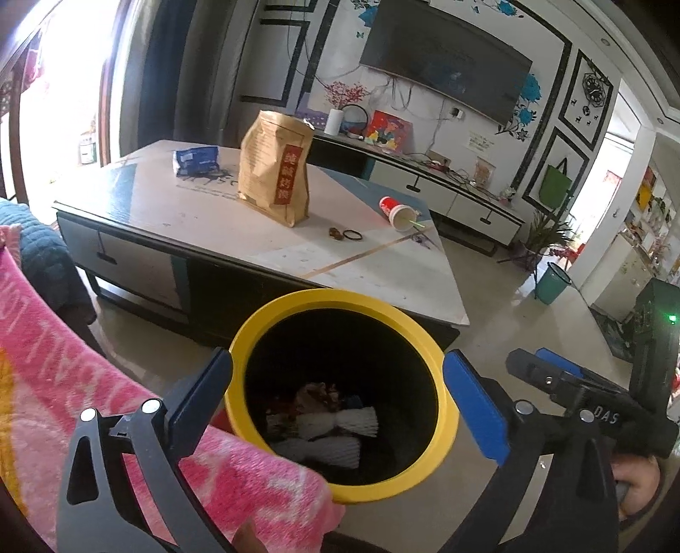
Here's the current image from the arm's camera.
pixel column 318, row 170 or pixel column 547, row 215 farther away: Pixel column 547, row 215
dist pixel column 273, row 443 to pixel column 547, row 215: 102.4 inches
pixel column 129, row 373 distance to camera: 23.1 inches
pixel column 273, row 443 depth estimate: 13.5 inches
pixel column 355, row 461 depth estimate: 13.6 inches
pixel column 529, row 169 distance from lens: 65.6 inches
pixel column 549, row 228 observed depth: 67.6 inches
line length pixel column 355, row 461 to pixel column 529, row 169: 96.1 inches
